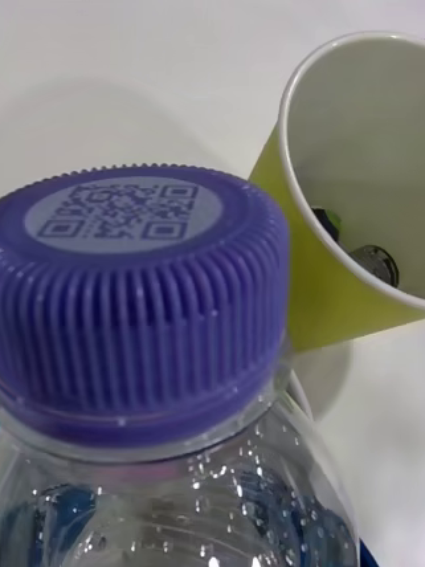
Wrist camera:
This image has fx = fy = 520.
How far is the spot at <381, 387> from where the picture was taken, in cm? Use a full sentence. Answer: In camera coordinates, the spot at <381, 387> has a depth of 55.3 cm.
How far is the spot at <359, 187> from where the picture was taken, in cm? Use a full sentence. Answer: From where the picture was taken, the spot at <359, 187> is about 51.0 cm away.
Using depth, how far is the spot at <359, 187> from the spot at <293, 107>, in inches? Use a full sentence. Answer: Measured in 3D, the distance from the spot at <359, 187> to the spot at <293, 107> is 6.3 in.
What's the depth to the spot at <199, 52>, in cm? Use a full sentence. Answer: Relative to the camera, the spot at <199, 52> sits at a depth of 64.0 cm.
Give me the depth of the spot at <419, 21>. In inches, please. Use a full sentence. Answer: The range from the camera to the spot at <419, 21> is 30.6 in.
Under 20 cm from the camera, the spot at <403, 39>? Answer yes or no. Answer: no
